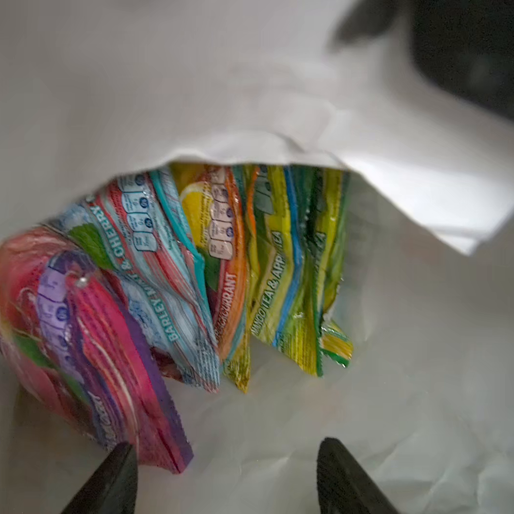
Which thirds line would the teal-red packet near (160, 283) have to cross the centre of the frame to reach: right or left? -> right
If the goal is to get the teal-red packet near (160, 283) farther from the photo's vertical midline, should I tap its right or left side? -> right
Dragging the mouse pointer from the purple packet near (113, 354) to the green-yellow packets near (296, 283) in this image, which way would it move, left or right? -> right
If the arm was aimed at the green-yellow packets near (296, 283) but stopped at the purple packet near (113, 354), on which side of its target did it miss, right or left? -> left
